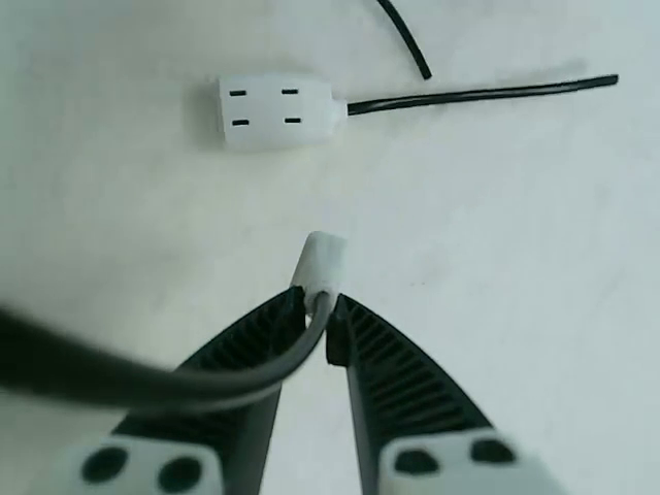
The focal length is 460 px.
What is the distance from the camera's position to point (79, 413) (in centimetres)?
21.6

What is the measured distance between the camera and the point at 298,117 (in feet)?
0.715

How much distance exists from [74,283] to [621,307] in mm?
278

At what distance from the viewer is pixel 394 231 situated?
0.759 ft

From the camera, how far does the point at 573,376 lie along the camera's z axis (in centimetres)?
25.3

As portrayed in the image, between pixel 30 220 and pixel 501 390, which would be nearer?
pixel 30 220

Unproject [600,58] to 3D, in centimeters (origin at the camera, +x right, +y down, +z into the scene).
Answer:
(13.6, -9.8, 24.2)

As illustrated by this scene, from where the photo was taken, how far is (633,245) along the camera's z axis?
25.4 cm

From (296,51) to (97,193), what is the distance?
11.2 centimetres

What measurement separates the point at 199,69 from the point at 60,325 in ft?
0.434

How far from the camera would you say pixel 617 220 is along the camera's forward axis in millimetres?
251

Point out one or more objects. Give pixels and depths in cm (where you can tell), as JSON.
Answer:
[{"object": "white outlet socket", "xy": [279, 111], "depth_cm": 21.5}, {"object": "light two-prong plug", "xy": [319, 260]}]

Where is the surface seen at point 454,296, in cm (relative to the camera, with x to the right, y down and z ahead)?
(5.9, 2.5, 23.9)

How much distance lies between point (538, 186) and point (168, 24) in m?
0.195

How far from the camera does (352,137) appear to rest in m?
0.225

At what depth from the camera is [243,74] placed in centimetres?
21.4

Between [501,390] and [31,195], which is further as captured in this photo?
[501,390]
